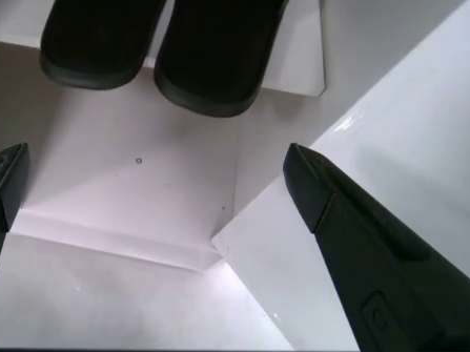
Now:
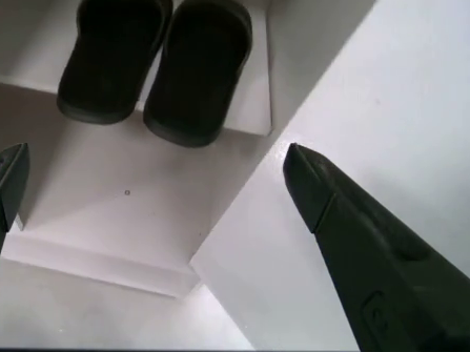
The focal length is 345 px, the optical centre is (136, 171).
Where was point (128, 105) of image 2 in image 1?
[134, 62]
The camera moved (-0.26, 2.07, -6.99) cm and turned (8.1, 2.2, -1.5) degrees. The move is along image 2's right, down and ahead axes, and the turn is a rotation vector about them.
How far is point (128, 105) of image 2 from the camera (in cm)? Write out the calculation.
Match in image 1: (134, 62)
Lens distortion: small
With the camera's turn undone = (134, 62) rotated by (-8.1, -2.2, 1.5) degrees = (123, 113)
Shift in y = 113 - 105 = 8 px, too small to triangulate
Estimated depth ≈ 32.5 cm
